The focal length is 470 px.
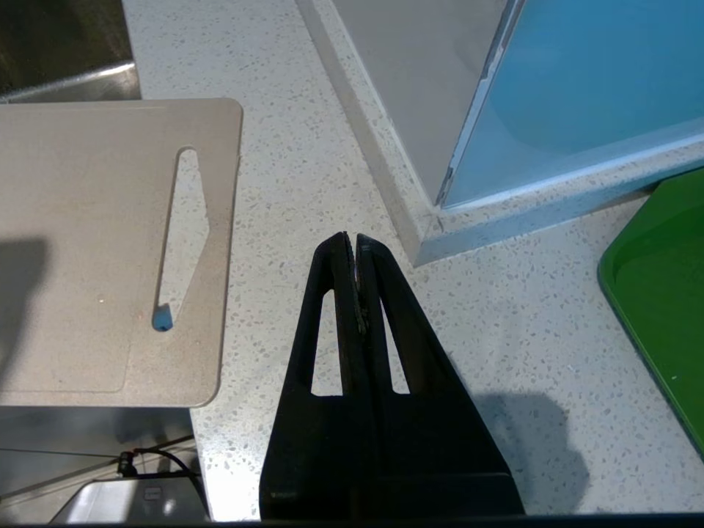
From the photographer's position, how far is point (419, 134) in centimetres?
29.2

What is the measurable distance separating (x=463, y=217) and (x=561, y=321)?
0.10 meters

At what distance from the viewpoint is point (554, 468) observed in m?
0.28

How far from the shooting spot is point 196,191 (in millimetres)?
347

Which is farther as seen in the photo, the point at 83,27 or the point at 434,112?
the point at 83,27

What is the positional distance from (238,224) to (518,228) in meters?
0.20

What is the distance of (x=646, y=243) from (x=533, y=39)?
0.744 feet

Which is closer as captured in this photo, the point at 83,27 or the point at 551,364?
the point at 551,364

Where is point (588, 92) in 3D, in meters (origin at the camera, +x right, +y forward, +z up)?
(0.115, 0.243, 0.084)

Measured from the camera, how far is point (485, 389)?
30.3cm

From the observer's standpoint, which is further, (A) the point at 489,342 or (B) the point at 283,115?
(B) the point at 283,115

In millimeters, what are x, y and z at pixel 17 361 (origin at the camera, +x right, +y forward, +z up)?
(-206, 272, -60)

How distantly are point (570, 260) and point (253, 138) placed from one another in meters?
0.26

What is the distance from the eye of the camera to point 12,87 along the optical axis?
63.3cm

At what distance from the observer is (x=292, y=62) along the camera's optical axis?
0.42m

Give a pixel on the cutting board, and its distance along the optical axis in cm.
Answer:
(21, 242), 31.0 cm

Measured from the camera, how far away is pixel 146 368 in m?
0.27

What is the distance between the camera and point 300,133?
0.39 metres
